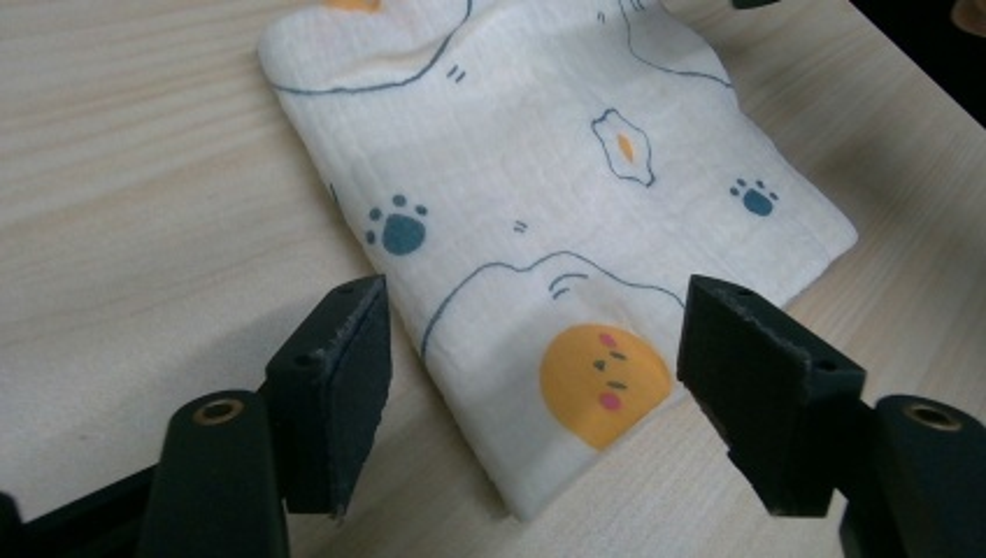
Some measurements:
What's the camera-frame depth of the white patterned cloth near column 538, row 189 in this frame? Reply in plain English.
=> About 14.3cm from the camera.
